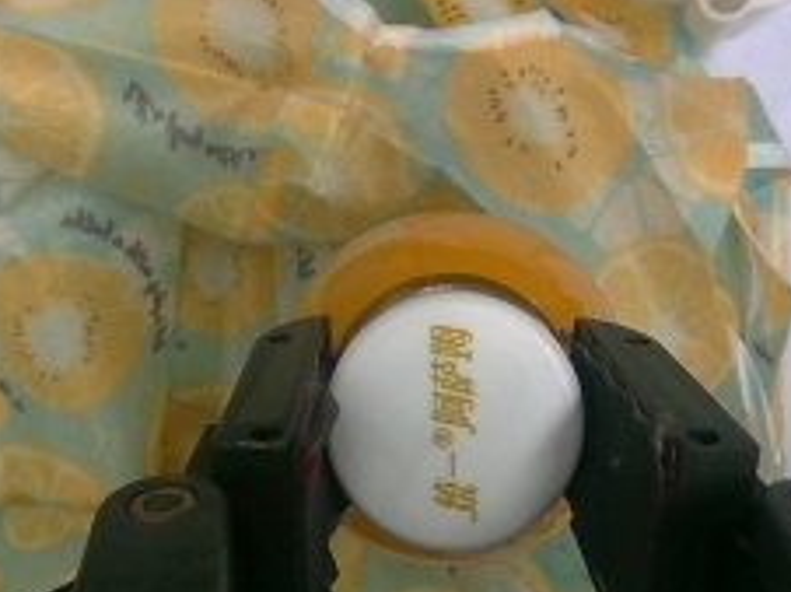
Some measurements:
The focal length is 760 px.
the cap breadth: 3 centimeters
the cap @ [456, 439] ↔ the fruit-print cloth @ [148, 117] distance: 14 centimeters
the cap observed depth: 9 centimeters
